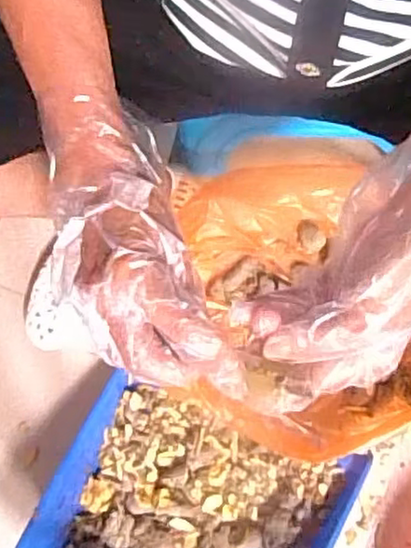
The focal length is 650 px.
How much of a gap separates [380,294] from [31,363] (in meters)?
0.481

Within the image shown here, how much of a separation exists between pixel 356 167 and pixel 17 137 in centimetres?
31.9

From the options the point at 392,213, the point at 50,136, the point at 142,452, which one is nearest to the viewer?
the point at 392,213

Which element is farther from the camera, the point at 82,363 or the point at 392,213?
the point at 82,363

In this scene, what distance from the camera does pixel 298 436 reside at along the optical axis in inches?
24.18

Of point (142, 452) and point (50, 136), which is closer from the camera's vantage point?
point (50, 136)

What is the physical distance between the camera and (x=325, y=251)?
0.681 metres

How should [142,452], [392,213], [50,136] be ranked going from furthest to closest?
[142,452] → [50,136] → [392,213]

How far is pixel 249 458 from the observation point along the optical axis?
2.103 ft

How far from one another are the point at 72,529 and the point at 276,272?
1.052 ft

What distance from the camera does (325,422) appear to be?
63.0 cm

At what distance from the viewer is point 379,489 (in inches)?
24.97

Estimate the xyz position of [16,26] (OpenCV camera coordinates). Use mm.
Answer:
(-106, -142, 389)

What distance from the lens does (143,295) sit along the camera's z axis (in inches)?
13.76

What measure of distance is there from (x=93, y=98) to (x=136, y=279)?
113 mm

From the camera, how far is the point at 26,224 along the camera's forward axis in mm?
737

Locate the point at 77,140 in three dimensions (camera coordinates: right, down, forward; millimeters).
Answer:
(-71, -77, 384)

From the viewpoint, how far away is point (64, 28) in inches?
14.98

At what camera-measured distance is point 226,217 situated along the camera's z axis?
69.0 cm

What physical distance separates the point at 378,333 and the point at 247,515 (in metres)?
0.386

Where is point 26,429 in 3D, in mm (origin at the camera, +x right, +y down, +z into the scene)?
(-179, 159, 699)

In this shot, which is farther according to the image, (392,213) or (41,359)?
(41,359)

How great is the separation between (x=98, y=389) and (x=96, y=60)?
390 millimetres
